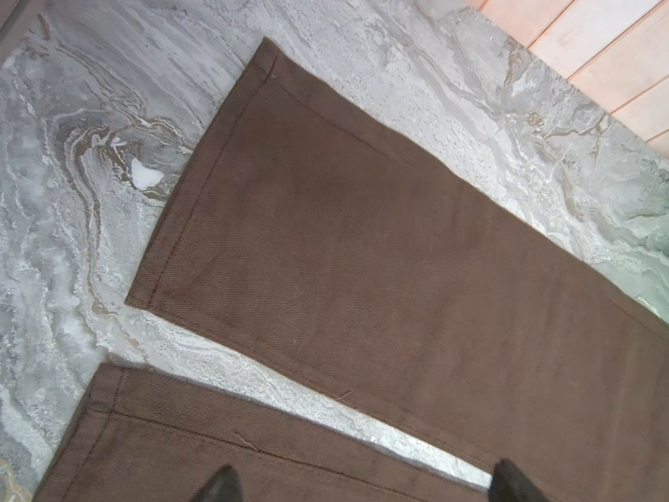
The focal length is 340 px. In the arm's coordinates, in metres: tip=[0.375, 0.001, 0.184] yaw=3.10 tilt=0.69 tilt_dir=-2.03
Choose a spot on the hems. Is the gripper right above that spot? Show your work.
Hems: pixel (162, 267)
Where the gripper would land: (287, 396)
Gap right in the picture ≈ -0.088 m
Gap up in the picture ≈ 0.086 m
Picture right, in the arm's axes = (cos(yaw), sin(yaw)) = (cos(3.10), sin(3.10)) = (-0.999, 0.042)
Picture up, in the arm's axes = (-sin(yaw), cos(yaw)) = (-0.042, -0.999)
Move = gap right × picture right + gap up × picture up = -0.088 × (-0.999, 0.042) + 0.086 × (-0.042, -0.999) = (0.084, -0.090) m
New position = tip + move = (0.375, 0.001) + (0.084, -0.090) = (0.459, -0.089) m
Distance to move = √(0.084² + (-0.090)²) = 0.123 m
Lined up (within 0.02 m)? 0.123 ≥ 0.02, so no
